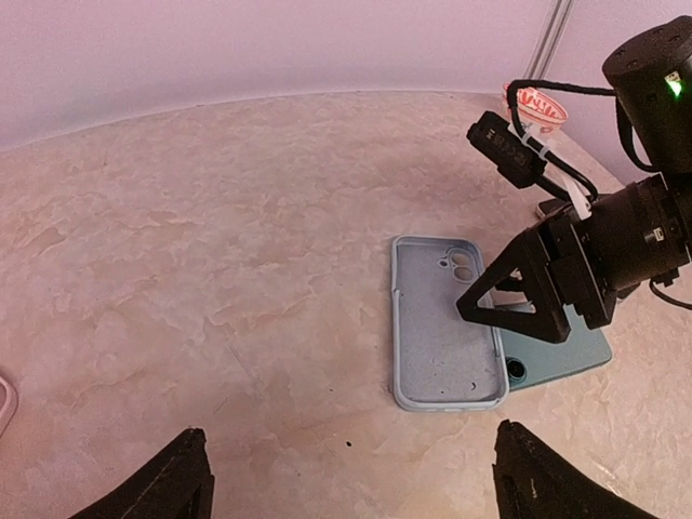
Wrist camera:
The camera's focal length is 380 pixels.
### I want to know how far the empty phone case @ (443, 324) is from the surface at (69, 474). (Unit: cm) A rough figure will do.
approximately 27 cm

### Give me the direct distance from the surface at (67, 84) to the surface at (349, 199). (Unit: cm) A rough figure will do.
approximately 38 cm

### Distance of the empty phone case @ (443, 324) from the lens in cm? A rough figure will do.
approximately 28 cm

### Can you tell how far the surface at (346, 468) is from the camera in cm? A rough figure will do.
approximately 20 cm

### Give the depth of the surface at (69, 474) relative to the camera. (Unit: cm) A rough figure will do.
approximately 16 cm

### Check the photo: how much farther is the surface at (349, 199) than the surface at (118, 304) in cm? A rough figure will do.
approximately 11 cm

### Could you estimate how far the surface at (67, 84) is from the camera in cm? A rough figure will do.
approximately 35 cm

